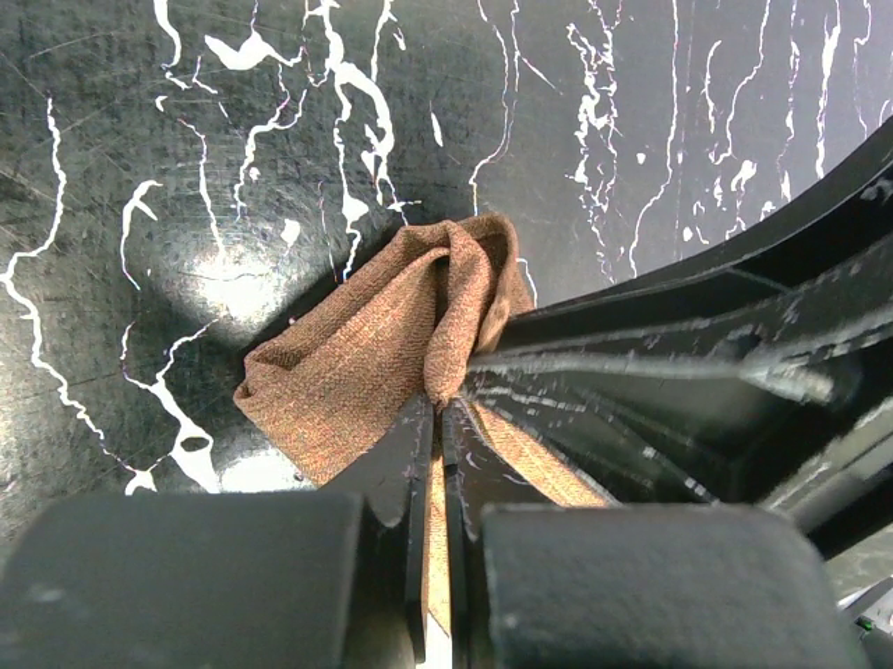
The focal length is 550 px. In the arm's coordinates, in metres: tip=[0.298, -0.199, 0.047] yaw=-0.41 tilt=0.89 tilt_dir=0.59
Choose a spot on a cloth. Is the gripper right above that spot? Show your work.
Cloth: pixel (395, 333)
Where the gripper would land: (379, 382)
Error right in the picture ≈ -0.009 m (measured in the arm's xy plane; from this camera angle, the point appears right of the landing spot)
Error up in the picture ≈ 0.021 m
Picture right, in the arm's axes = (cos(yaw), sin(yaw)) = (cos(-0.41), sin(-0.41)) = (0.917, -0.399)
Picture up, in the arm's axes = (-sin(yaw), cos(yaw)) = (0.399, 0.917)
Move = error right · picture right + error up · picture up = -0.009 · (0.917, -0.399) + 0.021 · (0.399, 0.917) = (0.000, 0.023) m
New position = tip + move = (0.298, -0.199) + (0.000, 0.023) = (0.298, -0.176) m
Distance to move = √(0.000² + 0.023²) = 0.023 m
Lined up (within 0.02 m)? 0.023 ≥ 0.02, so no
